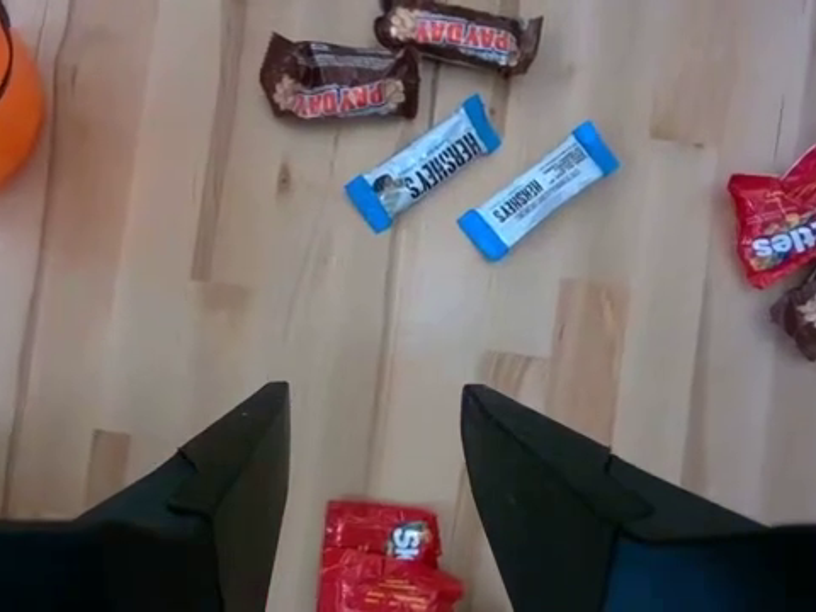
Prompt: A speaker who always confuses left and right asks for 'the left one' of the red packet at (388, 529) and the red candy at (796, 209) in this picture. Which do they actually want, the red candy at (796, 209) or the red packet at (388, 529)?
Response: the red candy

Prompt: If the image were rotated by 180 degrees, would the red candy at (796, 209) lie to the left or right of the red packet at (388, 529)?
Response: left

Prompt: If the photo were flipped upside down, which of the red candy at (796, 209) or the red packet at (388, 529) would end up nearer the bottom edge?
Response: the red candy

